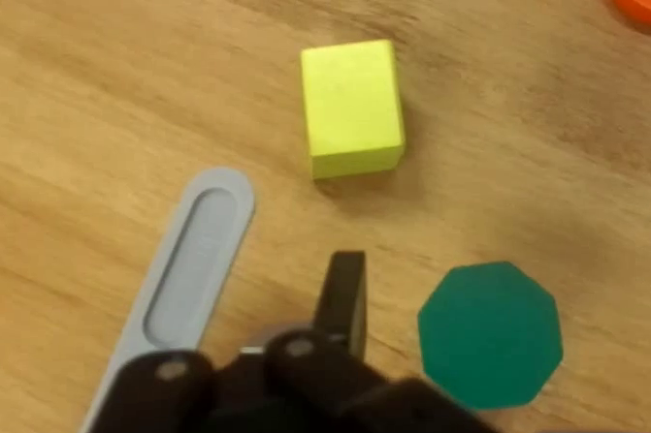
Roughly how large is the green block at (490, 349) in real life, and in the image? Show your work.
Actual size ≈ 3.7 cm
Edge pixels: (480, 264), (498, 407)
Apparent size = √((498 - 480)² + (407 - 264)²) = 144 px
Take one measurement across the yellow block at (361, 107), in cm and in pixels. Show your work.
Actual size ≈ 2.8 cm
Edge pixels: (306, 114), (400, 103)
Apparent size = √((400 - 306)² + (114 - 103)²) = 95 px
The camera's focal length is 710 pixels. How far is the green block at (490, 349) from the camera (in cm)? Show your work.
Depth = focal length · actual size / apparent size = 710 · 3.7 / 144 = 18.2 cm
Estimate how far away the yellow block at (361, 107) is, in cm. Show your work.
Depth = focal length · actual size / apparent size = 710 · 2.8 / 95 = 20.9 cm
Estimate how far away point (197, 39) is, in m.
0.248
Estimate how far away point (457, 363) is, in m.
0.186
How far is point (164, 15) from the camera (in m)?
0.250
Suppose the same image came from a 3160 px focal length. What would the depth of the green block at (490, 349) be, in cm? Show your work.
Depth = focal length · actual size / apparent size = 3160 · 3.7 / 144 = 81.2 cm
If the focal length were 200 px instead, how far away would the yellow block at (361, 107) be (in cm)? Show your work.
Depth = focal length · actual size / apparent size = 200 · 2.8 / 95 = 5.9 cm
